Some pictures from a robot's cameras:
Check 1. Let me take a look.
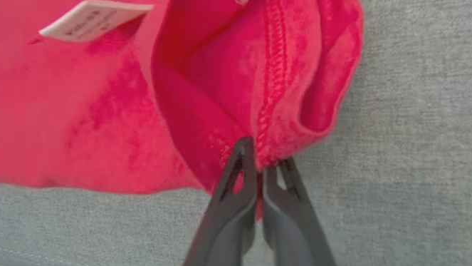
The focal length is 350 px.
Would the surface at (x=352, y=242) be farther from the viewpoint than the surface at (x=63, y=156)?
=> Nope
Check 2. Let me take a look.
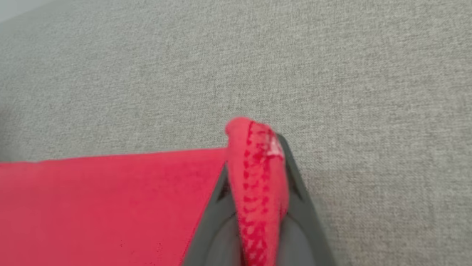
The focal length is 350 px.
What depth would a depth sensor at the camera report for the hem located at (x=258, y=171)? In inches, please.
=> 3.0 in
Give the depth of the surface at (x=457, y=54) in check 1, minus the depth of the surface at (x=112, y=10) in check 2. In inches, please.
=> -7.7 in
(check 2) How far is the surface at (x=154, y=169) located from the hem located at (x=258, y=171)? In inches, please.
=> 4.5 in
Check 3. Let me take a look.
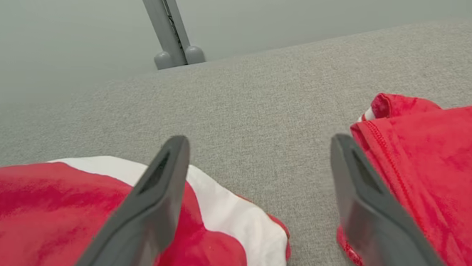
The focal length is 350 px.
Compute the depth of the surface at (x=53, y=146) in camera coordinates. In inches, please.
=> 13.8 in
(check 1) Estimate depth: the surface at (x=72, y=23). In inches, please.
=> 5.2 in
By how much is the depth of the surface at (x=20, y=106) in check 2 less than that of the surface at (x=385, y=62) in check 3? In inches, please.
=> 2.7 in
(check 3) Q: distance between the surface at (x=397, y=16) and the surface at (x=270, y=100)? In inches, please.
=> 20.6 in
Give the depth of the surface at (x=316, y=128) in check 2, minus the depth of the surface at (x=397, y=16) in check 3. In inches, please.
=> -21.4 in
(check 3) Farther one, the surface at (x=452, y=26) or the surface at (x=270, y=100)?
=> The surface at (x=452, y=26)
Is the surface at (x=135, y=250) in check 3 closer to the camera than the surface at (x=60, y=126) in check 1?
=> Yep
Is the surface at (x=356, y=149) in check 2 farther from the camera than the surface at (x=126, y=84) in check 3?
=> Nope
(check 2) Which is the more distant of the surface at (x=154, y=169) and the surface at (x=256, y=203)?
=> The surface at (x=154, y=169)
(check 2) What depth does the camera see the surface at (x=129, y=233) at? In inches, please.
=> 6.6 in
